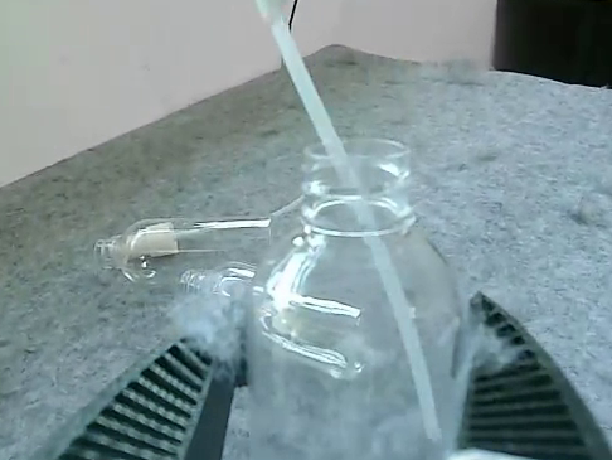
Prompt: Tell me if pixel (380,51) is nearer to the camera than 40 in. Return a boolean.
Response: True

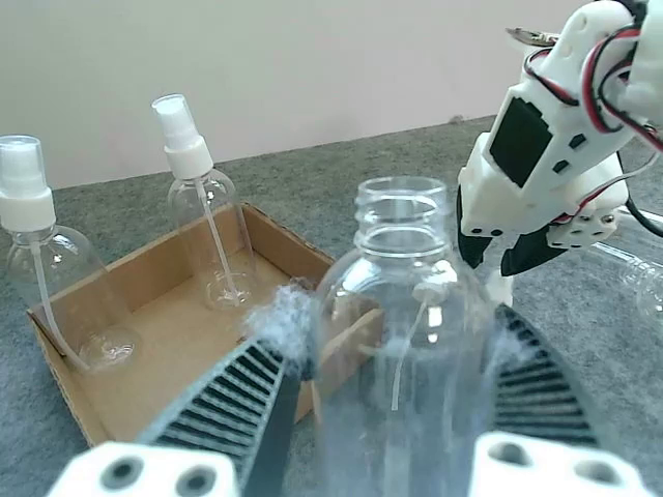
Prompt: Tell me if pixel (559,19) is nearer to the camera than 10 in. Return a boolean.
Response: False

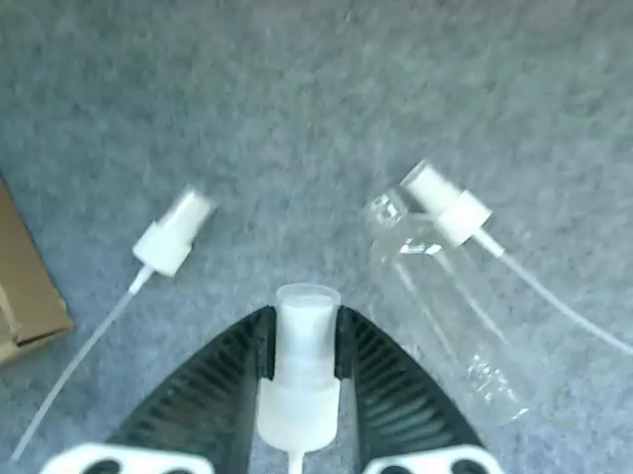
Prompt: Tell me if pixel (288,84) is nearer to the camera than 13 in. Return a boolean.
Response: True

